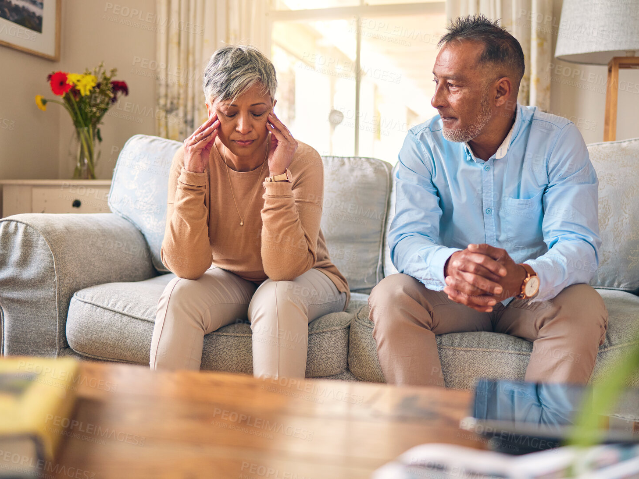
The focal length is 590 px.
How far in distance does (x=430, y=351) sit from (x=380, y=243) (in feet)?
2.45

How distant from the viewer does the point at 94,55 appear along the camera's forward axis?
11.8 ft

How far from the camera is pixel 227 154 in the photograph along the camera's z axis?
1611 mm

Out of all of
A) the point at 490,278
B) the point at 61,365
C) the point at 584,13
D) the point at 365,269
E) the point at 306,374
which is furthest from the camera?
the point at 584,13

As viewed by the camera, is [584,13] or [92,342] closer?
[92,342]

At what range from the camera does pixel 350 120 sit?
366 centimetres

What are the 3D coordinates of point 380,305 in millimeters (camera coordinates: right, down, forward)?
(143, 155, 1382)

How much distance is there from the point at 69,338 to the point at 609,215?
1.61 meters

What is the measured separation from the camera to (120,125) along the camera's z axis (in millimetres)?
3592

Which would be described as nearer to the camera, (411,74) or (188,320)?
(188,320)

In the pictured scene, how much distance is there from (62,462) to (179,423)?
131 mm

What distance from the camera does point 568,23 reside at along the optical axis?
2.49m

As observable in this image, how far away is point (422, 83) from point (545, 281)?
2.57m

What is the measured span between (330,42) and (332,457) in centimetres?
339

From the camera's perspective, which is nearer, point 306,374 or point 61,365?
point 61,365

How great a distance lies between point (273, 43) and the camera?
12.3ft

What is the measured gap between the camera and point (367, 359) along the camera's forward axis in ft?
4.75

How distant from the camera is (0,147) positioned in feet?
10.2

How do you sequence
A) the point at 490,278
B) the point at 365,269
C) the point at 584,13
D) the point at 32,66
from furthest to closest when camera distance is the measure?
the point at 32,66 → the point at 584,13 → the point at 365,269 → the point at 490,278

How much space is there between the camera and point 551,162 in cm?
149

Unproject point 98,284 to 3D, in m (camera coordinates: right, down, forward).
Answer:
(-0.66, 0.13, 1.76)

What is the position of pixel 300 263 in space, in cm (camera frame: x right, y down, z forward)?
(-5, 6, 148)

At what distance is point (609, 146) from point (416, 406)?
1450 millimetres
